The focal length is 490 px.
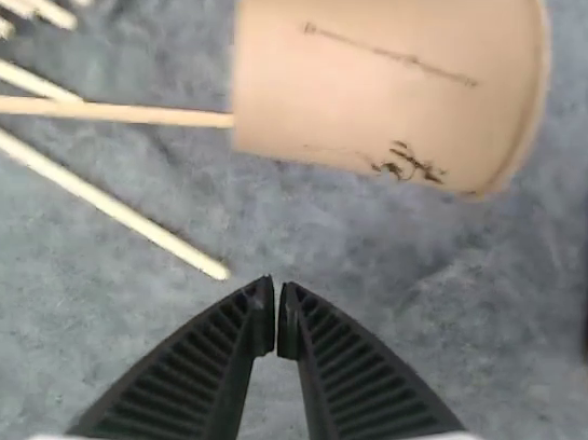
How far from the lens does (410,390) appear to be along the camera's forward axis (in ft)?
0.300

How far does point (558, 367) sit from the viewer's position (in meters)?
0.214

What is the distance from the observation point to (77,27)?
0.586 ft

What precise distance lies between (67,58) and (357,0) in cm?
10.9

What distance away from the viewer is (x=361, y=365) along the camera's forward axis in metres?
0.099

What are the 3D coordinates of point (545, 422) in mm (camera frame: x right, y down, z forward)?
(109, 88, 213)

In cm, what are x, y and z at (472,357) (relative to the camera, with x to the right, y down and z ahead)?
(7.5, 5.8, 20.7)

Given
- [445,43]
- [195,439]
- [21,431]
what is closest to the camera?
[195,439]

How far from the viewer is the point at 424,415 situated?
85 mm

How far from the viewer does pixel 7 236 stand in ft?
0.573

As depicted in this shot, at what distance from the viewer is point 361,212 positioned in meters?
0.199

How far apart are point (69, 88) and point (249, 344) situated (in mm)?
122

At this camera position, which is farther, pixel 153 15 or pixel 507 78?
pixel 153 15

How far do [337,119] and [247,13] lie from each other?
0.037m

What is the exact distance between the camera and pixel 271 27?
131 mm

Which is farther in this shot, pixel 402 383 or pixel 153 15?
pixel 153 15

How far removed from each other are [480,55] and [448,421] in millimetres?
95

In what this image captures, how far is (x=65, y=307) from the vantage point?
178mm

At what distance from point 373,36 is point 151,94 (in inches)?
3.59

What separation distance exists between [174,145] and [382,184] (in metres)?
0.084

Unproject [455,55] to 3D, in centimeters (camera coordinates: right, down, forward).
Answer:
(4.4, -4.4, 13.2)

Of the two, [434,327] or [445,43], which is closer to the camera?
[445,43]

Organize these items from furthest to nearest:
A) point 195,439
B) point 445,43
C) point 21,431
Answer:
point 21,431 > point 445,43 > point 195,439
